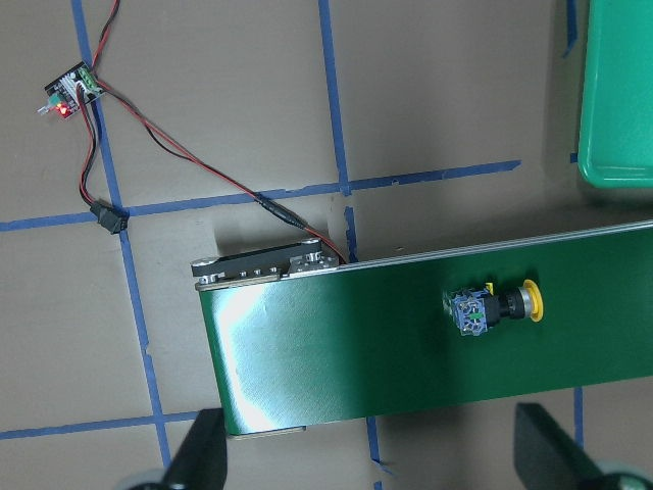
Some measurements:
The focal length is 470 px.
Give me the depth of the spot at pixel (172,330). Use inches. 20.6 inches
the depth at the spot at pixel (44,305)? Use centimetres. 51.6 centimetres
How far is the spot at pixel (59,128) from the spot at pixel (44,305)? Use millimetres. 192 millimetres
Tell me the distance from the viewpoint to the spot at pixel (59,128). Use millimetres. 482 millimetres
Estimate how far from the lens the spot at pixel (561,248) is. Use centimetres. 43.4 centimetres
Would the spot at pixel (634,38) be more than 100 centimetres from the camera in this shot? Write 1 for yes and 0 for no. 0
